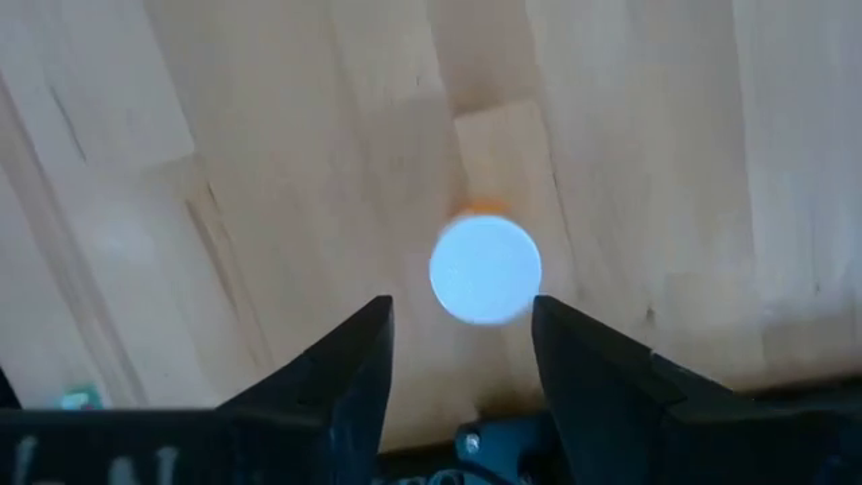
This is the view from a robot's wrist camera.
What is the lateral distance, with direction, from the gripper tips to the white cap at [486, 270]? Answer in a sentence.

The left/right gap between the gripper fingers and the white cap at [486, 270] measures 1.3 cm right.

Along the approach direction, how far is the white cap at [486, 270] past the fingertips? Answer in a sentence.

Along where the gripper points, the separation between its tips and the white cap at [486, 270] is 6.9 cm.

